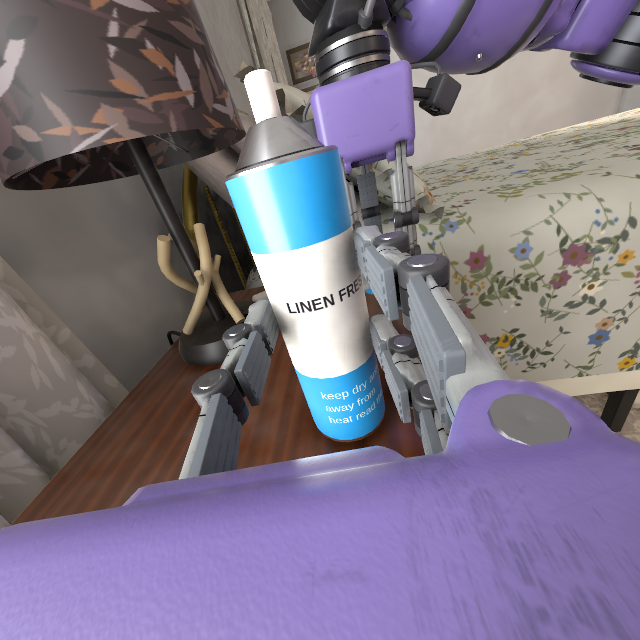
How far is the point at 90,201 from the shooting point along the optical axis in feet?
1.563

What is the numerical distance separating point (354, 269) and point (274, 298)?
45 millimetres

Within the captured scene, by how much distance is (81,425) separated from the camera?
33.1 cm

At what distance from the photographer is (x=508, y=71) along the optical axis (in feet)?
9.234

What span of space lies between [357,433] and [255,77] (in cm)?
20.0

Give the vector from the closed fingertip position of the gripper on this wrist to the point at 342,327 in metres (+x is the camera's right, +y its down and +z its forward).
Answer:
(0.013, 0.005, 0.001)

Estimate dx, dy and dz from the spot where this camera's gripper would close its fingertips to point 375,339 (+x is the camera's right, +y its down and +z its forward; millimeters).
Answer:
(31, 11, 4)

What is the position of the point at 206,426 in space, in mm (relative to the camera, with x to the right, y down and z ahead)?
(-35, 33, 84)

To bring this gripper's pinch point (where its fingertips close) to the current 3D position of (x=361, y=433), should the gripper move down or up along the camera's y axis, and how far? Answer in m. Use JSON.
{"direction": "down", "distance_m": 0.079}

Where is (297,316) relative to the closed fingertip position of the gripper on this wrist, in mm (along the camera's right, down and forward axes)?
(-12, -1, -3)

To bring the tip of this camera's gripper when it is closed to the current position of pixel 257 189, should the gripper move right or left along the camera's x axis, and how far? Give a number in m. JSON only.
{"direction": "left", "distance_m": 0.026}

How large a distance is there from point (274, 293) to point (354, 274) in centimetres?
4.3

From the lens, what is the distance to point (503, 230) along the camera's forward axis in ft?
1.810

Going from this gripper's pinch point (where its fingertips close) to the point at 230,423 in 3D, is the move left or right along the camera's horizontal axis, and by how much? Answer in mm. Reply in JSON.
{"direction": "left", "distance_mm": 31}

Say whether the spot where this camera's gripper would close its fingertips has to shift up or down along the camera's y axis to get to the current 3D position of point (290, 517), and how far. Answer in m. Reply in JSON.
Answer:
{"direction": "down", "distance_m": 0.020}

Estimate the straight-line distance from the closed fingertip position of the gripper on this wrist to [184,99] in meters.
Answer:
0.208

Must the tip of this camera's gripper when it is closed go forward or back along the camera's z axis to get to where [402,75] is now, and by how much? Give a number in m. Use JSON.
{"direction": "forward", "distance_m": 0.057}

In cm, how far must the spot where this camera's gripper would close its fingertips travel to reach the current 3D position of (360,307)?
2.5

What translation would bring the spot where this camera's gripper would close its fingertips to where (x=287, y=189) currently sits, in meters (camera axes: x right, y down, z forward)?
(-0.013, -0.053, -0.034)

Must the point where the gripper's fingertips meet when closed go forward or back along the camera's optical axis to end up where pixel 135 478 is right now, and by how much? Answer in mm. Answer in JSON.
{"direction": "forward", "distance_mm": 73}
